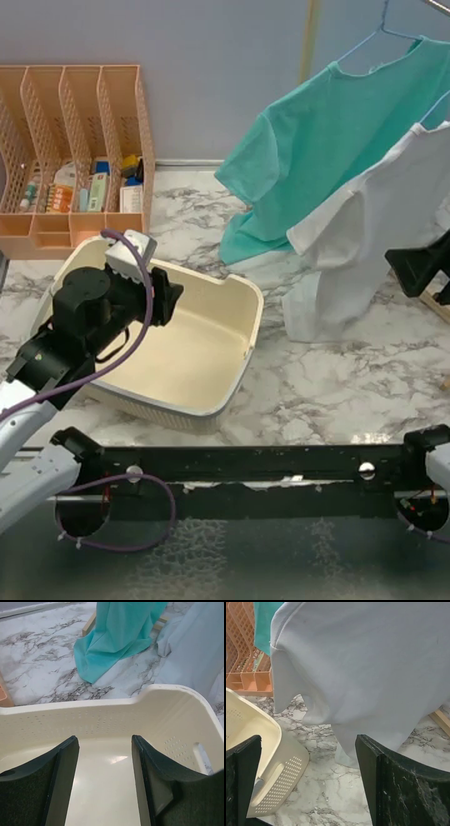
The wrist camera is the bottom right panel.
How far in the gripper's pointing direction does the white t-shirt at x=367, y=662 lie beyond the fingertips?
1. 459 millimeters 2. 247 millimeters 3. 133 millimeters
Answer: 3
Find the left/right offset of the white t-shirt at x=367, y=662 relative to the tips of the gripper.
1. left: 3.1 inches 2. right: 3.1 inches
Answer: 2
